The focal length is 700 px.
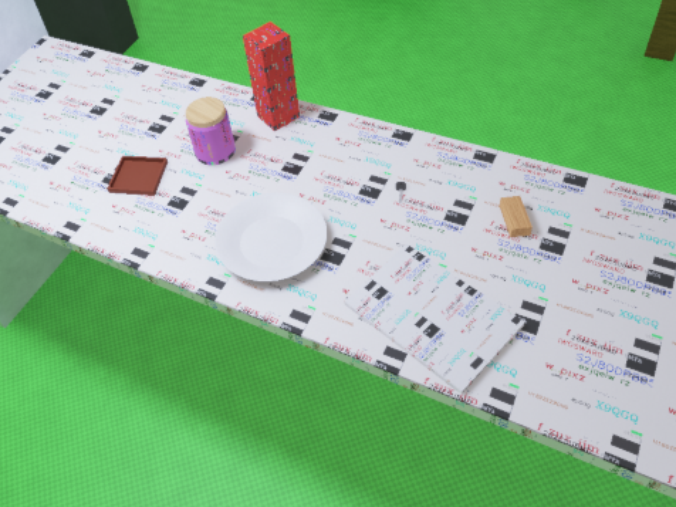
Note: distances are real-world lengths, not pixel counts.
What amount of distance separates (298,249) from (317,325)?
0.520ft

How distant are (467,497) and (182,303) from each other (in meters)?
0.89

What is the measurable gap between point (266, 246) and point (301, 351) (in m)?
0.67

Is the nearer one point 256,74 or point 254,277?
point 254,277

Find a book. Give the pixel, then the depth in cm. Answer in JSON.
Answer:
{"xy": [435, 317], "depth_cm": 115.0}

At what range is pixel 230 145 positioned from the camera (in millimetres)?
1380

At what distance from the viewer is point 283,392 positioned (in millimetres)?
1806

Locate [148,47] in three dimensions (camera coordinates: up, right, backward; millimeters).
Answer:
(836, -769, -2741)

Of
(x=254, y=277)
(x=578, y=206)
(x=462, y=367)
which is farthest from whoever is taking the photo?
(x=578, y=206)

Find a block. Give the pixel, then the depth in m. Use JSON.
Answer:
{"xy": [516, 216], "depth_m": 1.250}

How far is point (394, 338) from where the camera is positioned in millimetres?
1129

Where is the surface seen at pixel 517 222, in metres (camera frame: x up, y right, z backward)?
(0.055, 0.305, -1.242)

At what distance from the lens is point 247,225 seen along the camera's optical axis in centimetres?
129.0

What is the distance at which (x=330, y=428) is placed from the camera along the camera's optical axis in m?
1.75

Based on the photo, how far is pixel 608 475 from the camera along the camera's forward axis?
1663mm

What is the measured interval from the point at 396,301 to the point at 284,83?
1.657 feet

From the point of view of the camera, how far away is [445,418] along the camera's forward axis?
1.75 m

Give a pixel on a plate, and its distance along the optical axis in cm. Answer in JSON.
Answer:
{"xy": [270, 236], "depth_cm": 127.3}

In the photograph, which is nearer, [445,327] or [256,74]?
[445,327]

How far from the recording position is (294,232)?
1276 millimetres

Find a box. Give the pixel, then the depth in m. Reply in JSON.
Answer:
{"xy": [271, 75], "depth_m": 1.339}
